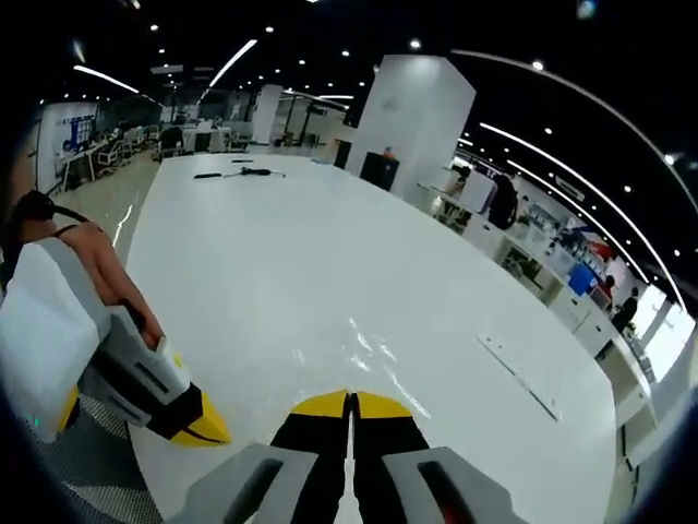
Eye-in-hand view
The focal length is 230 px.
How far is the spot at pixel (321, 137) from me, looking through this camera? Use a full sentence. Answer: The spot at pixel (321, 137) has a depth from the camera of 4.99 metres.
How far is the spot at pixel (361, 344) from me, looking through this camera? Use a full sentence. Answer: The spot at pixel (361, 344) has a depth from the camera of 0.33 metres.
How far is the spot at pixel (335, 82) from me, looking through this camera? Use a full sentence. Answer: The spot at pixel (335, 82) has a depth from the camera of 3.94 metres.
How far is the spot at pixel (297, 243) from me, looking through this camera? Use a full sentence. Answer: The spot at pixel (297, 243) has a depth from the camera of 0.50 metres.
